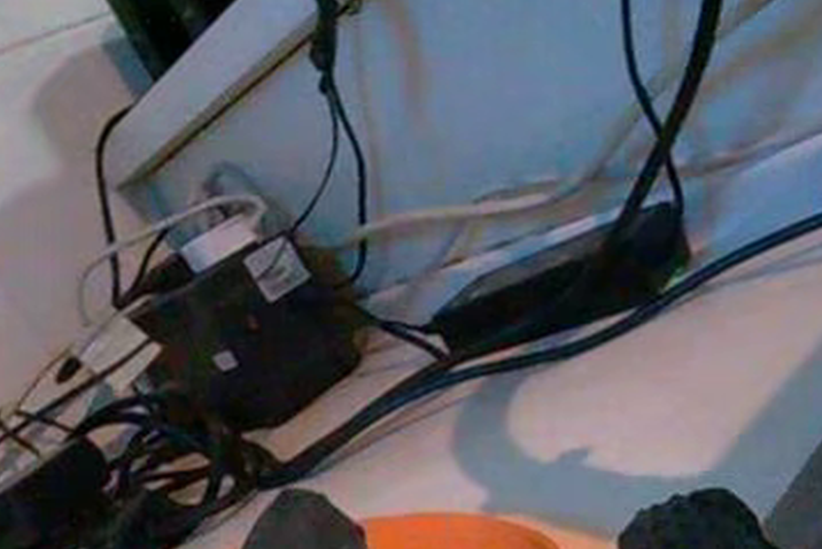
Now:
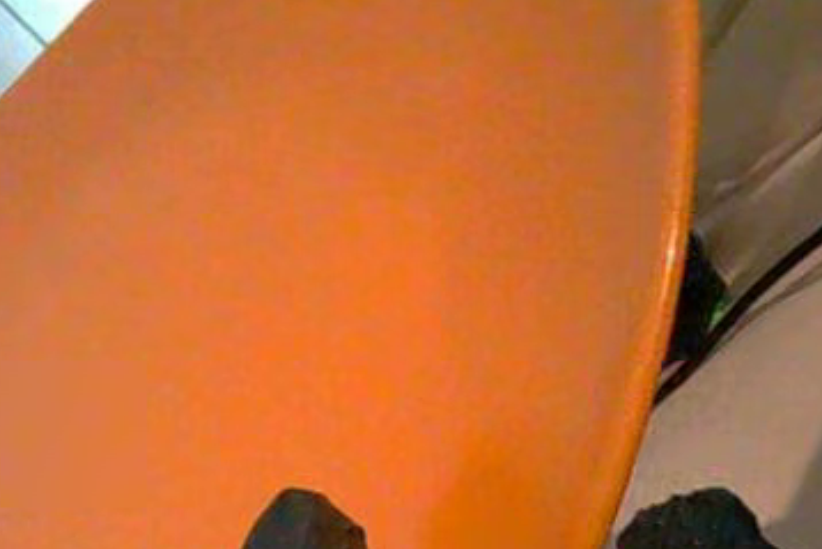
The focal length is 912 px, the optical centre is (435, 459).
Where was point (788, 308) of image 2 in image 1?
[749, 290]
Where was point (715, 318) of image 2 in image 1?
[672, 280]
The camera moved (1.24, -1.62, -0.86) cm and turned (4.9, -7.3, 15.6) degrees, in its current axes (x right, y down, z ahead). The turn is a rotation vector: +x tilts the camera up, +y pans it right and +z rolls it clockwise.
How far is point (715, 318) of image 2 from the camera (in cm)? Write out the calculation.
In image 1: (672, 280)
Lens distortion: small
With the camera's turn undone = (672, 280) rotated by (-4.9, 7.3, -15.6) degrees = (746, 280)
Disparity in y = 280 - 318 = -38 px
Pixels from centre = 280 - 459 = -179 px
Depth = (focal length × move down - pixels from centre × move ahead) / disparity = (912 × (-1.62) - (-179) × (-0.86)) / (-38) = (-1477.44 - 153.94) / (-38) = -1631.38 / (-38) = 42.9 cm
